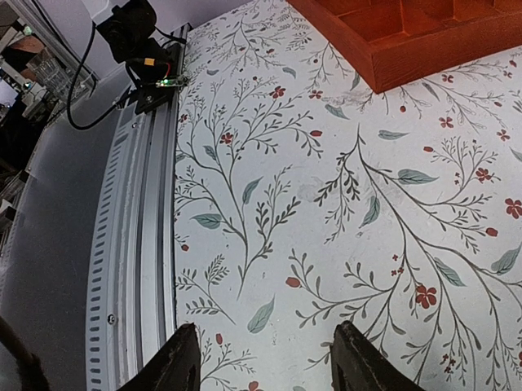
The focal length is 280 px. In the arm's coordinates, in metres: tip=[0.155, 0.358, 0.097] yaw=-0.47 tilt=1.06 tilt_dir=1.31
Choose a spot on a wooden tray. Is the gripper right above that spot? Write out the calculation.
Wooden tray: at (395, 42)
Where the gripper would land: (314, 341)
Error right in the picture ≈ 0.115 m
Error up in the picture ≈ 0.208 m
Picture right, in the arm's axes = (cos(yaw), sin(yaw)) = (cos(-0.47), sin(-0.47)) = (0.892, -0.453)
Picture up, in the arm's axes = (-sin(yaw), cos(yaw)) = (0.453, 0.892)
Move = error right × picture right + error up × picture up = 0.115 × (0.892, -0.453) + 0.208 × (0.453, 0.892) = (0.197, 0.133) m
Target = tip + move = (0.155, 0.358) + (0.197, 0.133) = (0.352, 0.491) m
Length of the move = √(0.197² + 0.133²) = 0.238 m
Lined up (within 0.02 m)? 0.238 ≥ 0.02, so no
